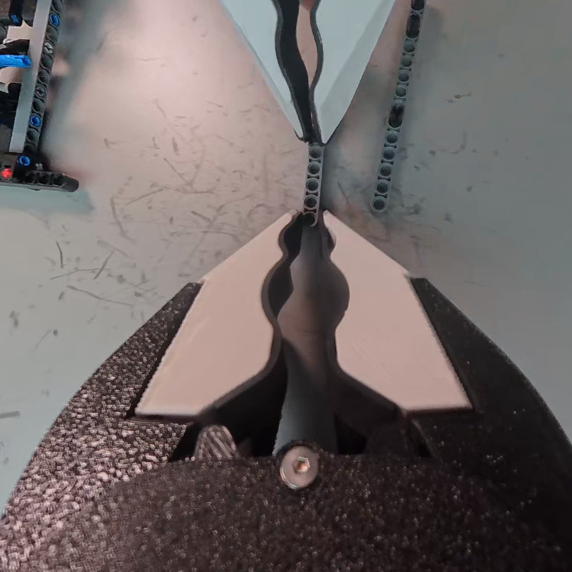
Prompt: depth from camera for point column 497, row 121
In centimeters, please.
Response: Roughly 13.9 cm.

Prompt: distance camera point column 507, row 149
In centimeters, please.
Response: Roughly 13.7 cm.

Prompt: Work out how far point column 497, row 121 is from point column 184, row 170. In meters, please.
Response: Roughly 0.152 m.

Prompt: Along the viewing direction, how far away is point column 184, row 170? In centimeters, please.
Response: Roughly 16.9 cm.

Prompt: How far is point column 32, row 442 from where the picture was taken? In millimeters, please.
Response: Roughly 166 mm.

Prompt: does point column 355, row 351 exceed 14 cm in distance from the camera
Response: Nope.

